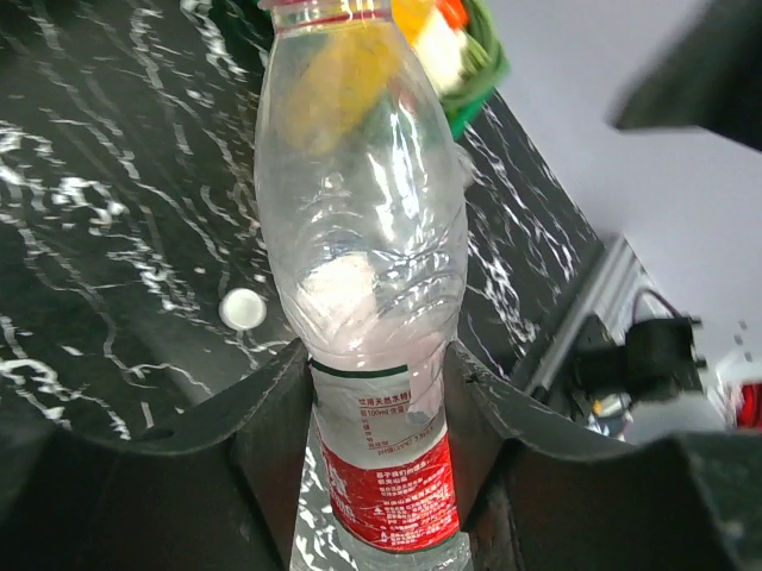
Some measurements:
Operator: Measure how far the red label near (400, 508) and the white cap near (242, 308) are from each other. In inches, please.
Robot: The estimated distance from the white cap near (242, 308) to the red label near (400, 508) is 10.1 inches.
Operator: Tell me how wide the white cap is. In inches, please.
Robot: The white cap has a width of 1.4 inches.
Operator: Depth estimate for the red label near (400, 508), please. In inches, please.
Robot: The distance between the lens and the red label near (400, 508) is 5.8 inches.
